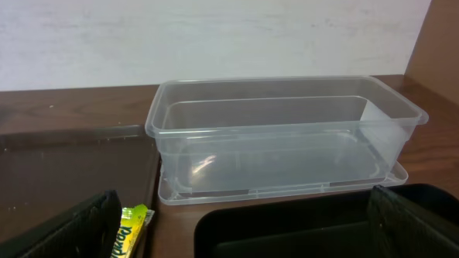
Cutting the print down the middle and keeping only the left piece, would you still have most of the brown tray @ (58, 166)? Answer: Yes
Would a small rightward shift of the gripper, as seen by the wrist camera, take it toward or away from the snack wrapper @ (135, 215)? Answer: Away from
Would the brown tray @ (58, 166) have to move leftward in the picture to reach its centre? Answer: No
